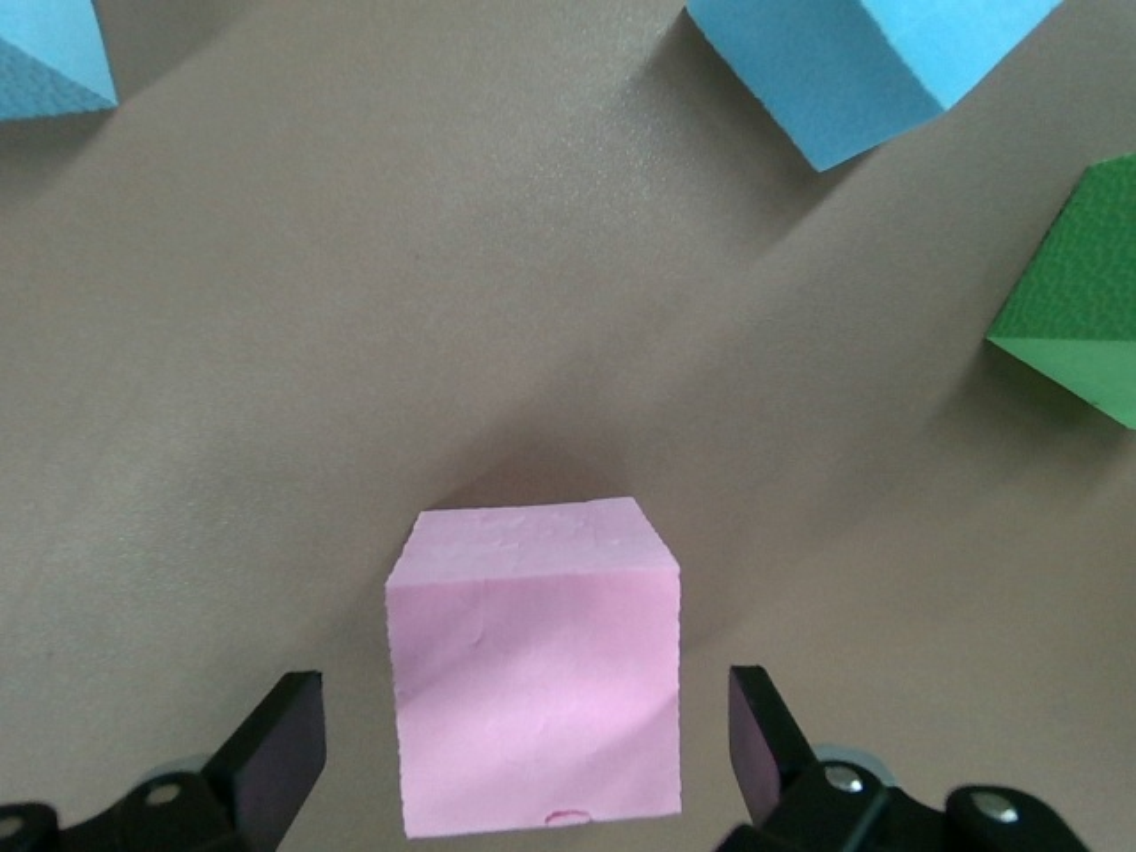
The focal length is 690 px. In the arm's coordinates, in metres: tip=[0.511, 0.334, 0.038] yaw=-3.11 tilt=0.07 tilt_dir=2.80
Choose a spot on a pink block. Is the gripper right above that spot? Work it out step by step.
Pink block: at (535, 613)
Going straight down, the gripper lands at: (527, 678)
Gap right in the picture ≈ 0.002 m
Gap up in the picture ≈ 0.023 m
Picture right, in the arm's axes = (cos(yaw), sin(yaw)) = (cos(-3.11), sin(-3.11)) = (-1.000, -0.032)
Picture up, in the arm's axes = (-sin(yaw), cos(yaw)) = (0.032, -1.000)
Move = gap right × picture right + gap up × picture up = 0.002 × (-1.000, -0.032) + 0.023 × (0.032, -1.000) = (-0.001, -0.023) m
Goal = tip + move = (0.511, 0.334) + (-0.001, -0.023) = (0.510, 0.311) m
Length of the move = √((-0.001)² + (-0.023)²) = 0.023 m
Lined up (within 0.02 m)? 0.023 ≥ 0.02, so no
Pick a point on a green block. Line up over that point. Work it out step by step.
Green block: at (1067, 320)
Going straight down, the gripper lands at: (527, 678)
Gap right in the picture ≈ 0.148 m
Gap up in the picture ≈ 0.083 m
Picture right, in the arm's axes = (cos(yaw), sin(yaw)) = (cos(-3.11), sin(-3.11)) = (-1.000, -0.032)
Picture up, in the arm's axes = (-sin(yaw), cos(yaw)) = (0.032, -1.000)
Move = gap right × picture right + gap up × picture up = 0.148 × (-1.000, -0.032) + 0.083 × (0.032, -1.000) = (-0.145, -0.088) m
Goal = tip + move = (0.511, 0.334) + (-0.145, -0.088) = (0.366, 0.246) m
Length of the move = √((-0.145)² + (-0.088)²) = 0.170 m
Lined up already (within 0.02 m)? 0.170 ≥ 0.02, so no
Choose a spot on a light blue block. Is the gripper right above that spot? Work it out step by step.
Light blue block: at (849, 71)
Going straight down, the gripper lands at: (527, 678)
Gap right in the picture ≈ 0.074 m
Gap up in the picture ≈ 0.139 m
Picture right, in the arm's axes = (cos(yaw), sin(yaw)) = (cos(-3.11), sin(-3.11)) = (-1.000, -0.032)
Picture up, in the arm's axes = (-sin(yaw), cos(yaw)) = (0.032, -1.000)
Move = gap right × picture right + gap up × picture up = 0.074 × (-1.000, -0.032) + 0.139 × (0.032, -1.000) = (-0.070, -0.141) m
Goal = tip + move = (0.511, 0.334) + (-0.070, -0.141) = (0.441, 0.193) m
Length of the move = √((-0.070)² + (-0.141)²) = 0.157 m
Lined up (within 0.02 m)? 0.157 ≥ 0.02, so no
